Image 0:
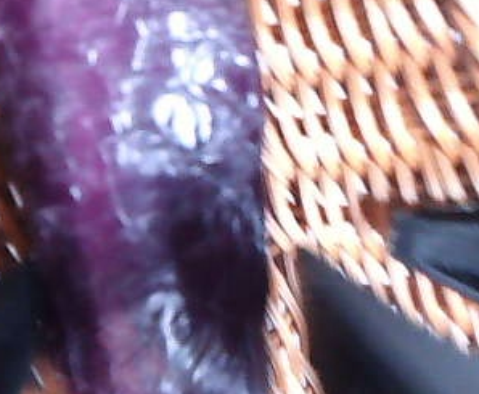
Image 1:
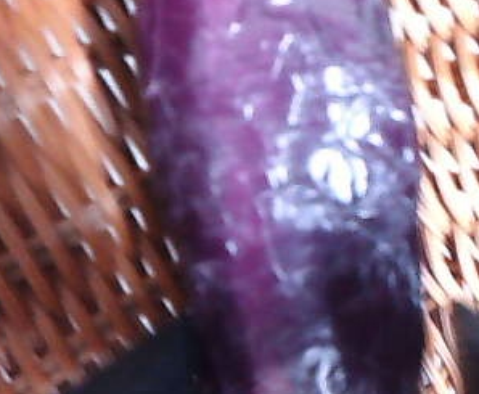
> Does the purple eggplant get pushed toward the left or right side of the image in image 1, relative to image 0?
Right.
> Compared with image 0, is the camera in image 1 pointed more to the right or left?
Left.
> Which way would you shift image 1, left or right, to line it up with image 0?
Left.
